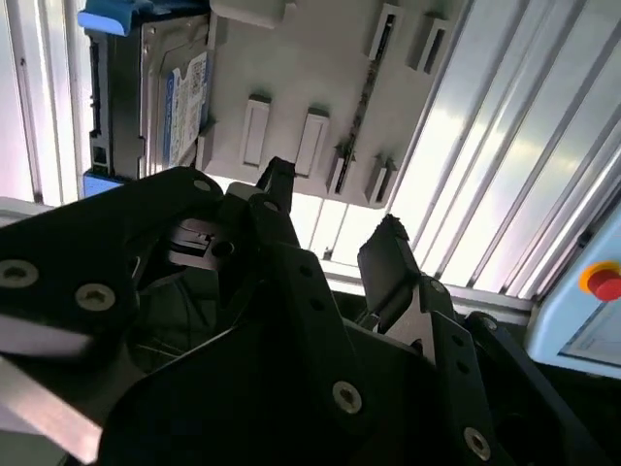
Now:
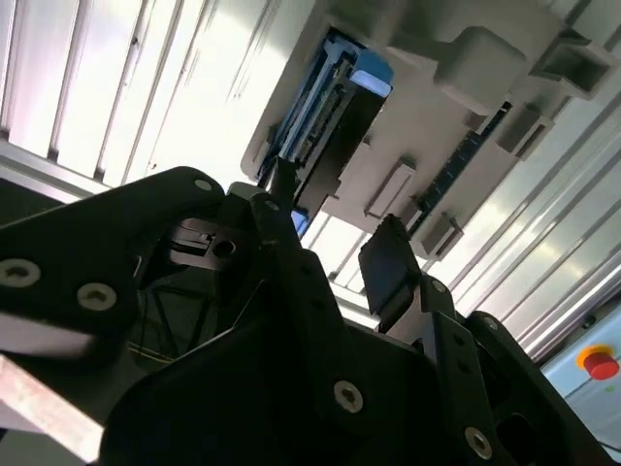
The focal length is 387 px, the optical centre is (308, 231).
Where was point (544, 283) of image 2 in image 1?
[523, 207]
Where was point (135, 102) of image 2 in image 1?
[42, 122]
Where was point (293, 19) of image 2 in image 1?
out of view
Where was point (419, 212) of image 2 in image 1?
[341, 160]
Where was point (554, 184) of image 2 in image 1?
[494, 94]
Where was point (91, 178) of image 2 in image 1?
[34, 203]
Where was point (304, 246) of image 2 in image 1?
hidden
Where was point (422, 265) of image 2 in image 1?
[378, 216]
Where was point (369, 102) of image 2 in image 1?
[127, 53]
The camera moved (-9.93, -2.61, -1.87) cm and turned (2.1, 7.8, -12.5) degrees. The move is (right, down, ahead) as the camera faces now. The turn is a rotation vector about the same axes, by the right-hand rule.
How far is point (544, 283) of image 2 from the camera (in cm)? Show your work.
Same point in image 1: (523, 207)
Lens distortion: small
With the camera's turn undone = (523, 207) rotated by (-2.1, -7.8, 12.5) degrees = (458, 261)
Shift in x = 458 − 544 = -86 px
Pixels from centre = 458 − 308 = 150 px
Depth = (focal length × move right − pixels from centre × move ahead) ÷ shift = (387 × (-9.93) − 150 × (-1.87)) ÷ (-86) = (-3842.91 − (-280.5)) ÷ (-86) = -3562.41 ÷ (-86) = 41.4 cm
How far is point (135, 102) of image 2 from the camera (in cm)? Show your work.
Same point in image 1: (42, 122)
Lens distortion: small
With the camera's turn undone = (42, 122) rotated by (-2.1, -7.8, 12.5) degrees = (-6, 60)
Shift in x = -6 − 135 = -141 px
Pixels from centre = -6 − 308 = -314 px
Depth = (focal length × move right − pixels from centre × move ahead) ÷ shift = (387 × (-9.93) − (-314) × (-1.87)) ÷ (-141) = (-3842.91 − 587.18) ÷ (-141) = -4430.09 ÷ (-141) = 31.4 cm
